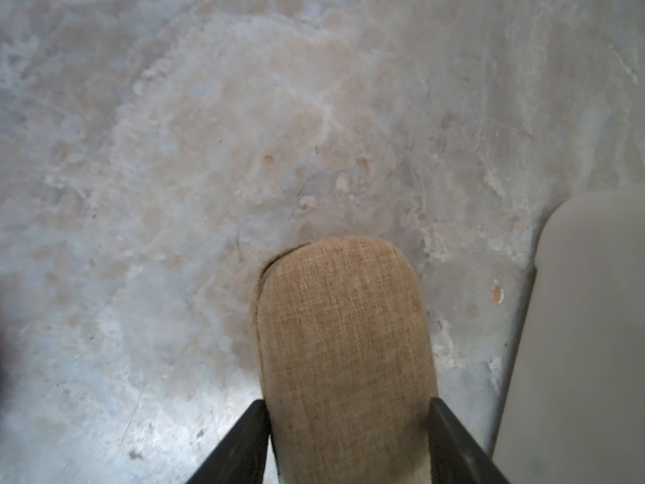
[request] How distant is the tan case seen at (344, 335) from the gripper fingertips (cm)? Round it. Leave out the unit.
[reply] 3
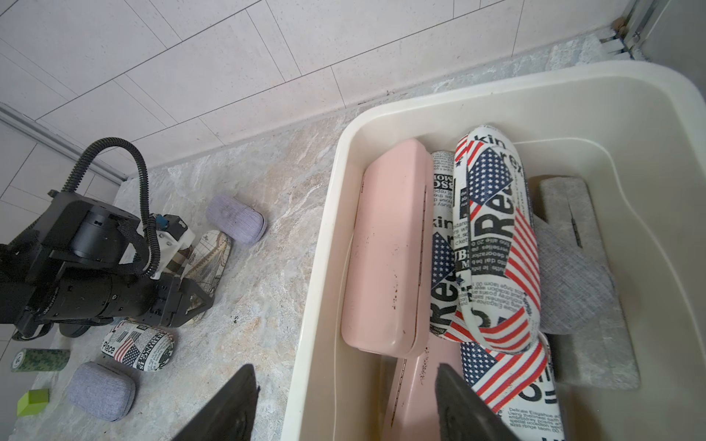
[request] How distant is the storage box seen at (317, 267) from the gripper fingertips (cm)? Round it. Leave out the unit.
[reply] 10
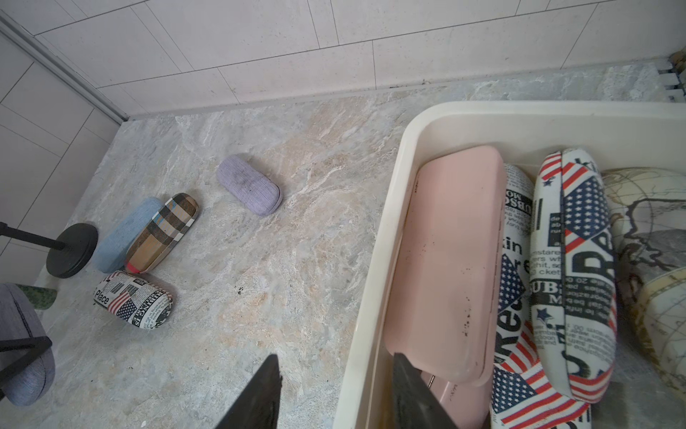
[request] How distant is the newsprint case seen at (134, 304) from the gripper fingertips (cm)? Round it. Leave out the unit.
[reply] 45
